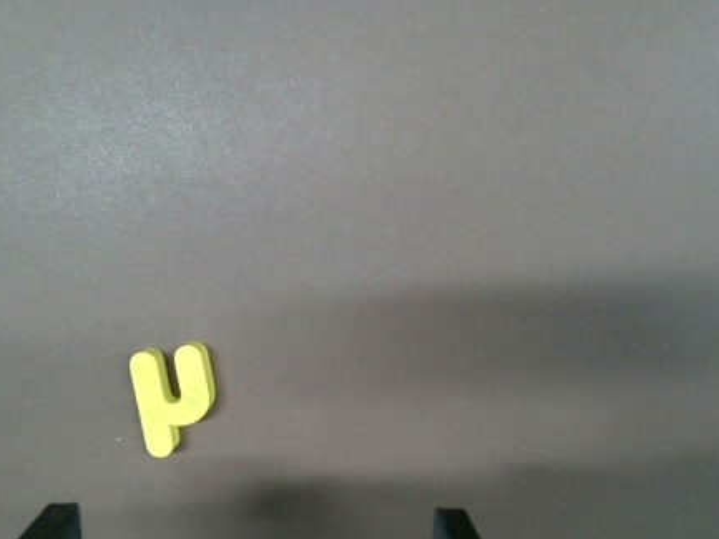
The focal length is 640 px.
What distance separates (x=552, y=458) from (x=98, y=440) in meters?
0.144

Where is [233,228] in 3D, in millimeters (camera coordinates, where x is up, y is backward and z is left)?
(13, -197, 39)

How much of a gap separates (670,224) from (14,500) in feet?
0.742

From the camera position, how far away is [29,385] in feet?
0.665

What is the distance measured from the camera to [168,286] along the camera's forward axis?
199 mm

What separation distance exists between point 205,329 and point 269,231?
0.037 metres

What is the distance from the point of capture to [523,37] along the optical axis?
0.191 metres

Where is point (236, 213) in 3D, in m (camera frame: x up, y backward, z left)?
(0.017, -0.197, 0.038)

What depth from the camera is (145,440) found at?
19.5 centimetres

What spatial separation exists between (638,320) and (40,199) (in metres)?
0.188

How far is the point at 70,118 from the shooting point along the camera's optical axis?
0.643ft

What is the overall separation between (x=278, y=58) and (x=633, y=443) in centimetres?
15.7

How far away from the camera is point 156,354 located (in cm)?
19.7

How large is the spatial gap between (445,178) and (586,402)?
79mm

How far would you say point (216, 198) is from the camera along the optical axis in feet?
0.644

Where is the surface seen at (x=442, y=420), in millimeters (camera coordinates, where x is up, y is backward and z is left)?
(-47, -199, -25)

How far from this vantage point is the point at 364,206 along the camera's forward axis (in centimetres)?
19.5

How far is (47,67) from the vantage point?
0.641ft
